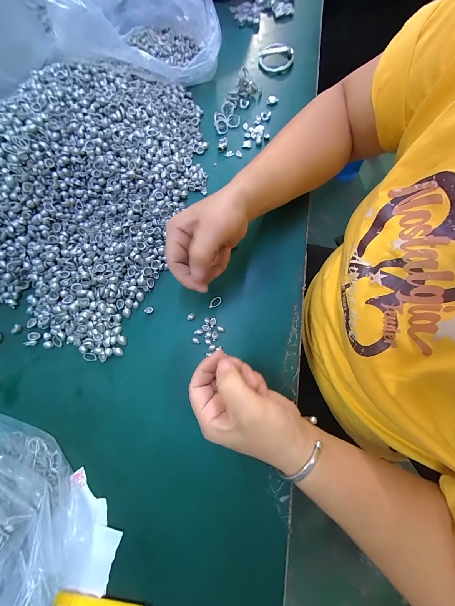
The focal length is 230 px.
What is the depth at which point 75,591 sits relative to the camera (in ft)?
0.69

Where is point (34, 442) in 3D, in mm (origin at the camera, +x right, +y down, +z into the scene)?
(-209, 151, 249)

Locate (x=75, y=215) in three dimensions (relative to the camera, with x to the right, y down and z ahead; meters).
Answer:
(-0.213, -0.123, 0.323)

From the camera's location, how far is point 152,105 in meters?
0.34

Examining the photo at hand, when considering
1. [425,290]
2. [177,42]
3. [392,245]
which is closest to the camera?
[425,290]

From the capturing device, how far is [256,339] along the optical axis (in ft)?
0.91

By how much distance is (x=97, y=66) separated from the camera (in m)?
0.33

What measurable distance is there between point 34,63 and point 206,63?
0.29 metres

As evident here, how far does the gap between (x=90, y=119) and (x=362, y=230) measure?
0.39 metres

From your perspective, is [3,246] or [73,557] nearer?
[73,557]

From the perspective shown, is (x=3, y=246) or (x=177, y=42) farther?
(x=177, y=42)

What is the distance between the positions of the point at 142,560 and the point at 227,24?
0.78 m

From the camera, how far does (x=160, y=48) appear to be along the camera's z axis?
14.83 inches

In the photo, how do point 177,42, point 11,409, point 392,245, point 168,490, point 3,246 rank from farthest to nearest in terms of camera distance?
point 177,42 → point 3,246 → point 11,409 → point 168,490 → point 392,245

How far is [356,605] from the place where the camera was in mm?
781

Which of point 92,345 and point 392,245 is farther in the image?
point 92,345

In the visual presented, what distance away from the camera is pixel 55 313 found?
27.9 cm

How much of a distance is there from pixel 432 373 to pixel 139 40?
597 mm

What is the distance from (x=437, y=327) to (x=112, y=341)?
30.8 centimetres

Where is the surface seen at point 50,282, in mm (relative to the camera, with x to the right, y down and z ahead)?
(-220, -25, 285)

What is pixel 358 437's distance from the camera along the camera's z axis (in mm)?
331

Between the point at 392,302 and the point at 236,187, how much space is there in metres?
0.18

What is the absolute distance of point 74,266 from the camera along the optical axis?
29.6 cm
